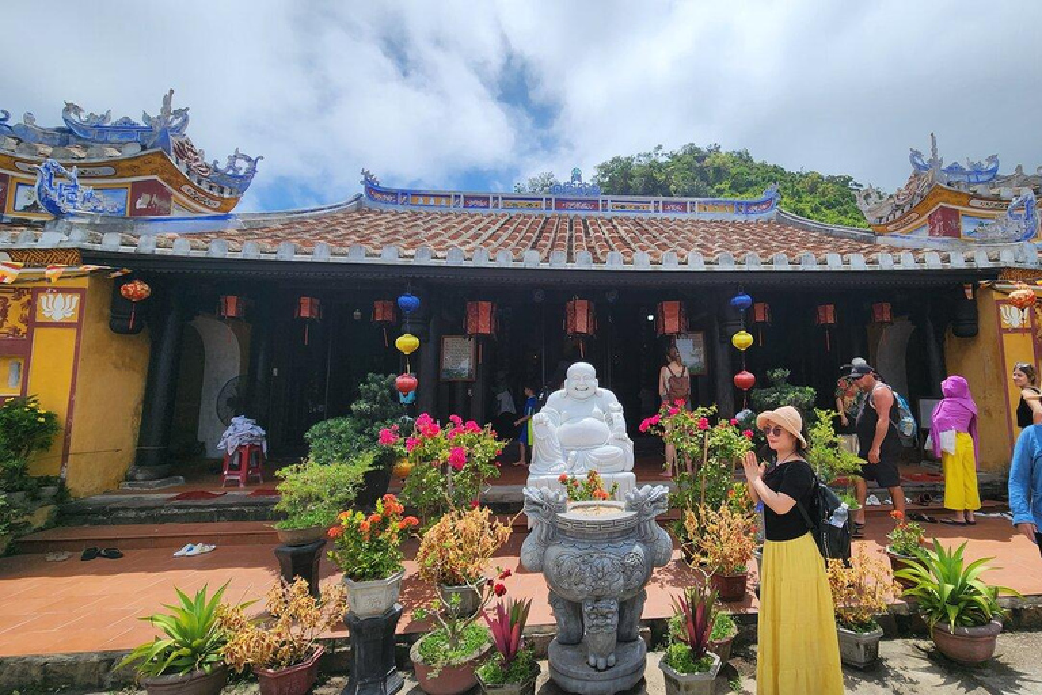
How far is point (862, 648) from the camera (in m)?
2.916
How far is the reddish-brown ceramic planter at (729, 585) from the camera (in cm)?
349.4
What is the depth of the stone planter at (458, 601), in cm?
329.1
